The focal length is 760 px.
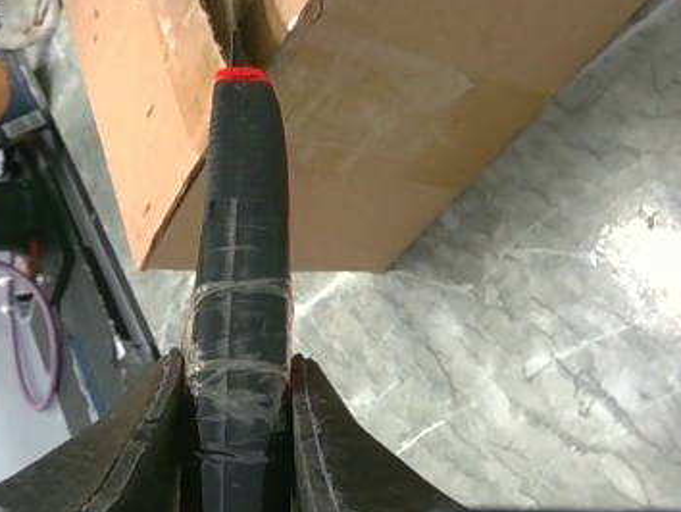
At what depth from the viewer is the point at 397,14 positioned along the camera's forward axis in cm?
19.0

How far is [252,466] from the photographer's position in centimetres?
11.7

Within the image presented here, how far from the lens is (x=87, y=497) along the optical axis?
3.11 inches

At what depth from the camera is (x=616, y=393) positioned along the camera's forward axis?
0.226 meters

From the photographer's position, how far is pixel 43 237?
2.057 ft

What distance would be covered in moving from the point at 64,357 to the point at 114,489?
21.58 inches

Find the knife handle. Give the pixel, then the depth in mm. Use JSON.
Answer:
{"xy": [245, 230], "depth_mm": 130}

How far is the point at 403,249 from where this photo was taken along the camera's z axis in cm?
29.3

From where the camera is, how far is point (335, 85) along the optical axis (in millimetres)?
201

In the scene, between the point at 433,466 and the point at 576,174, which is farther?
the point at 433,466

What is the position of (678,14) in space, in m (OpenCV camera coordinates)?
(0.091, -0.065, 0.216)

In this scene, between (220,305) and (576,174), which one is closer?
(220,305)

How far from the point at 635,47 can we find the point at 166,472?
0.605ft

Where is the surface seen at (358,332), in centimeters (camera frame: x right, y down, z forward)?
(0.7, 3.2, 31.5)

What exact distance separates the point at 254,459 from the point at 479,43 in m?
0.139

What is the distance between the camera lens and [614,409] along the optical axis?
0.741 ft

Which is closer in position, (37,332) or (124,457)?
(124,457)

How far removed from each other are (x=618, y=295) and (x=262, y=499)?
5.80 inches
